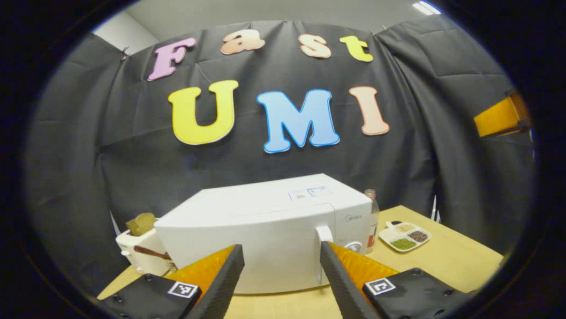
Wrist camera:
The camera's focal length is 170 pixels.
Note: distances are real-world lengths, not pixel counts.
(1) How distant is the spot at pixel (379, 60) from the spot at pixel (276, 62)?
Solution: 74.3 cm
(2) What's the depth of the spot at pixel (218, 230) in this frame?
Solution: 25.5 cm
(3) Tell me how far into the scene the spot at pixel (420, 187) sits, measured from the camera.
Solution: 76.4 cm
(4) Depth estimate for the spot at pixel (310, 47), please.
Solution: 81.7 cm
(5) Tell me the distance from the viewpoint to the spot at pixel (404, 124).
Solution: 81.0 cm
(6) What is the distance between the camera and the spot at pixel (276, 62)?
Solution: 77.8 cm
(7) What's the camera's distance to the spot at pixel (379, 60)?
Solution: 86.4 cm
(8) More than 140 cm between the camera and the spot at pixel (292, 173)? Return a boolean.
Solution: false
